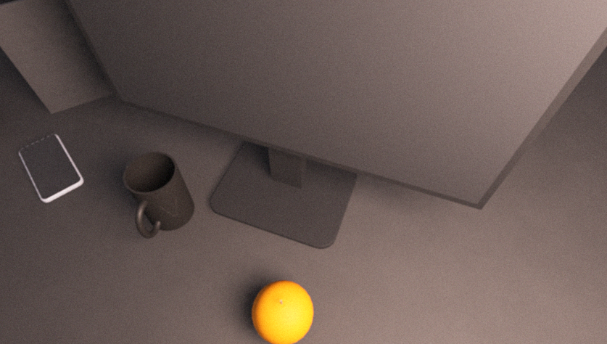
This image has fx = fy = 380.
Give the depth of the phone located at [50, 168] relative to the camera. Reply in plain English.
667 millimeters.
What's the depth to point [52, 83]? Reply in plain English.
It's 714 millimeters away.
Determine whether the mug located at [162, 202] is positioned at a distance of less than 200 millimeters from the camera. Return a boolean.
False
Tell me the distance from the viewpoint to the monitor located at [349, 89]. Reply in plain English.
The depth is 420 millimeters.
